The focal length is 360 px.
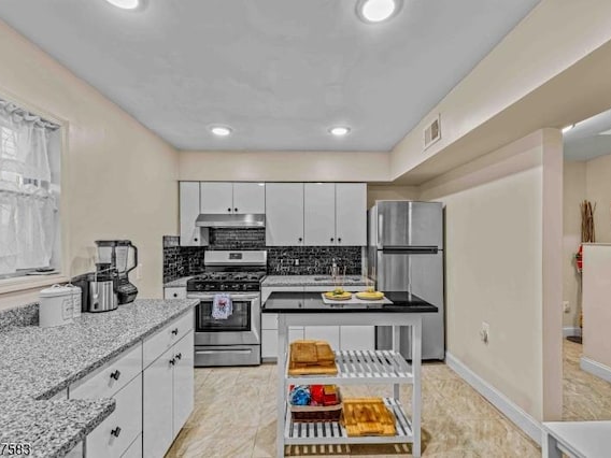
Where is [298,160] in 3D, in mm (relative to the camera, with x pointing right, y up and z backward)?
(-82, 831, -4408)

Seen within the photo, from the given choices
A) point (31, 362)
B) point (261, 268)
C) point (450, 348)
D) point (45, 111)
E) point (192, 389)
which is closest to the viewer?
point (31, 362)

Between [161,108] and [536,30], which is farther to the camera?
[161,108]

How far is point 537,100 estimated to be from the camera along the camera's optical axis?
184 centimetres

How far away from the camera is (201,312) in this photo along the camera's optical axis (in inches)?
155

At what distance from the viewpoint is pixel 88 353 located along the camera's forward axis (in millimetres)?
1527

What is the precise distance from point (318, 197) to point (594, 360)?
3.34m

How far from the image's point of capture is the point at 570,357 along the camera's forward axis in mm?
4041

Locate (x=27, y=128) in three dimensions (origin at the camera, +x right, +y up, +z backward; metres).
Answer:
(-1.54, 0.56, -2.06)

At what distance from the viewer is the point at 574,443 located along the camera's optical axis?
1.05m

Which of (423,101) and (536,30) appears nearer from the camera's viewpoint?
(536,30)

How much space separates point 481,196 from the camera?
317 centimetres

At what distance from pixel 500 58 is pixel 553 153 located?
78 cm

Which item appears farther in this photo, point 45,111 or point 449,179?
point 449,179

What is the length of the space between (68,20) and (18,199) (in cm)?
96

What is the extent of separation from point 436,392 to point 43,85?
3656 mm

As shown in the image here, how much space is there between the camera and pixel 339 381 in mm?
2234

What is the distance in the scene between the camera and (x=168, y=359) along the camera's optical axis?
7.27 ft

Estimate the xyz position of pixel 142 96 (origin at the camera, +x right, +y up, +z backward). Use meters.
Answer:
(-1.21, 0.99, -2.74)

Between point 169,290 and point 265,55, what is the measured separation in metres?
2.73

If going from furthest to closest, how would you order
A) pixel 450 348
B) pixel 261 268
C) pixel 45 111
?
pixel 261 268 → pixel 450 348 → pixel 45 111

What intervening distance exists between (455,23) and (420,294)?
2812mm

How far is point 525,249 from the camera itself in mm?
2523
